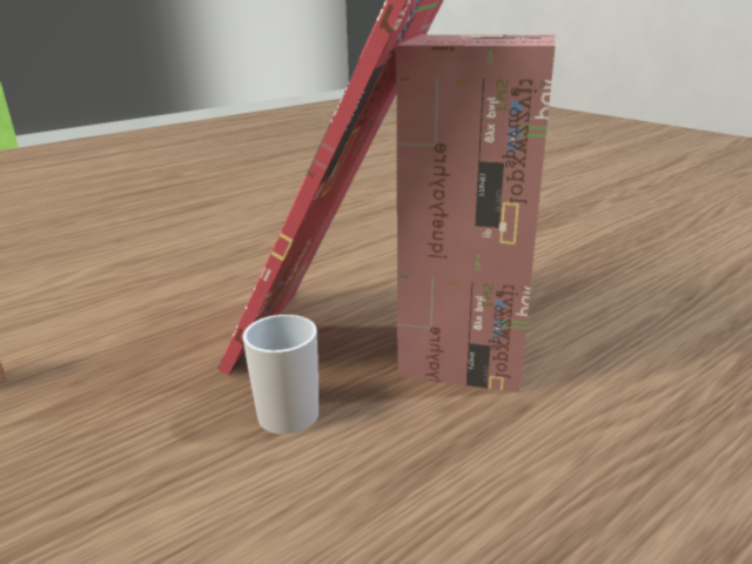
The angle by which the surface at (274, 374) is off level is 88°.
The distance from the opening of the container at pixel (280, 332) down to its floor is 1.6 inches.
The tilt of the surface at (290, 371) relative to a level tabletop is 88°.
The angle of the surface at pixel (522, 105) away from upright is 0°.
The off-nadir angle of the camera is 64°.
